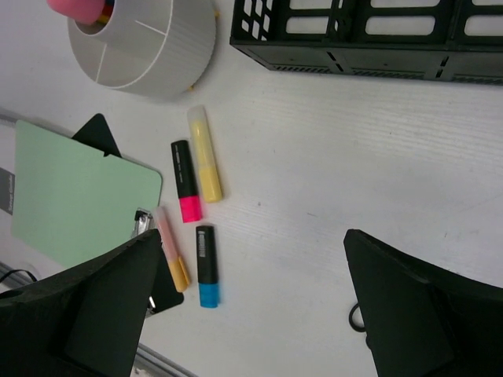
> How big is the sideways gap from the hand to the blue cap, and which way? Tell me briefly.
That's 5.6 cm to the left.
> what's the forward distance to the blue cap from the fingertips along the approach axis
Tell me briefly.
8.5 cm in the pointing direction.
